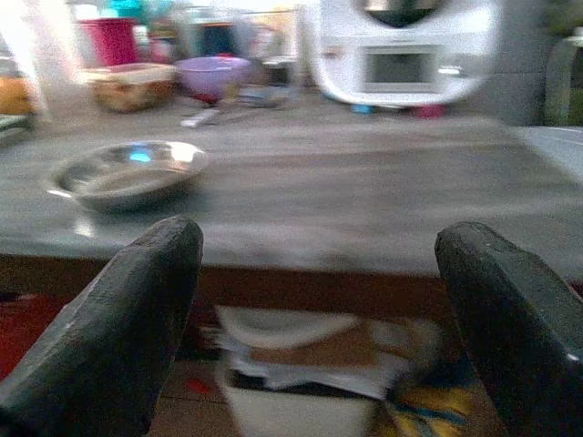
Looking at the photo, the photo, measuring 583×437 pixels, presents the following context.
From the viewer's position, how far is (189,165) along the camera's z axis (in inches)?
14.06

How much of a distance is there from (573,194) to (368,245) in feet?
0.665

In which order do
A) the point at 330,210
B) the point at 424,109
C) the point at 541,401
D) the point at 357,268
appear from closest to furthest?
the point at 541,401, the point at 357,268, the point at 330,210, the point at 424,109

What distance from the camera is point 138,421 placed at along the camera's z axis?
0.216 feet

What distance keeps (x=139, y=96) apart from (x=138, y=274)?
68.0 cm

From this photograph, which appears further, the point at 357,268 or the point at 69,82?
the point at 69,82

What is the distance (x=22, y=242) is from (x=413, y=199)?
319 millimetres

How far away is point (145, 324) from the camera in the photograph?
0.216 feet

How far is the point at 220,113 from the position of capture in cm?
61.8

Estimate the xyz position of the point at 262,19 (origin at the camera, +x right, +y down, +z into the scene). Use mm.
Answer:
(-57, -407, 767)

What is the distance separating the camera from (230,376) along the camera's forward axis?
728 mm

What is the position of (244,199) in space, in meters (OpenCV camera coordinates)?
(-0.041, -0.013, 0.329)

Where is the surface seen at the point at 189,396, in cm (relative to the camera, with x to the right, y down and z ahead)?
(-24.7, 45.0, 91.0)

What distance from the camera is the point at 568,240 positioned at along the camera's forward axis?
0.256m

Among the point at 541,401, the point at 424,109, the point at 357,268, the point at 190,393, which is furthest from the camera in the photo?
the point at 190,393

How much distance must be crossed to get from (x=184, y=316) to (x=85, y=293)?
2.8 cm

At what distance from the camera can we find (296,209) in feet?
1.012

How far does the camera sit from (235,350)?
2.430 ft

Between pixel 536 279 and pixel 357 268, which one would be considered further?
pixel 357 268

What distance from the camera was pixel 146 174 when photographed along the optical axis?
0.380 m

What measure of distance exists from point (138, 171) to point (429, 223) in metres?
0.288

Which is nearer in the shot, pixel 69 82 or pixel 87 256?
pixel 87 256

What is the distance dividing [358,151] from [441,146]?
101mm
